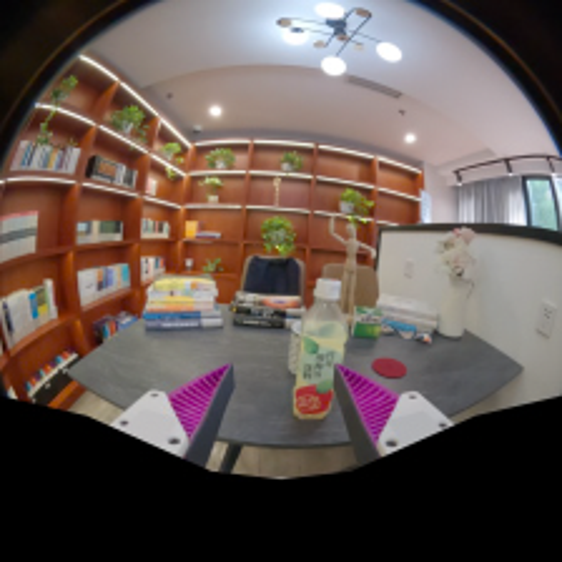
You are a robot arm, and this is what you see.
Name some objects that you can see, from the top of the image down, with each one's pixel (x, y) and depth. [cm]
1. green potted plant: [169, 151]; 194.1 cm
2. green potted plant: [222, 156]; 234.3 cm
3. green potted plant: [292, 161]; 237.1 cm
4. green potted plant: [212, 184]; 249.1 cm
5. green potted plant: [352, 201]; 238.4 cm
6. green potted plant: [277, 232]; 251.3 cm
7. wooden mannequin figure: [352, 247]; 66.2 cm
8. green potted plant: [214, 264]; 275.8 cm
9. book: [390, 304]; 67.7 cm
10. white flower vase: [452, 309]; 56.5 cm
11. green box: [367, 322]; 58.7 cm
12. plastic drink bottle: [324, 329]; 25.3 cm
13. red round coaster: [387, 367]; 42.7 cm

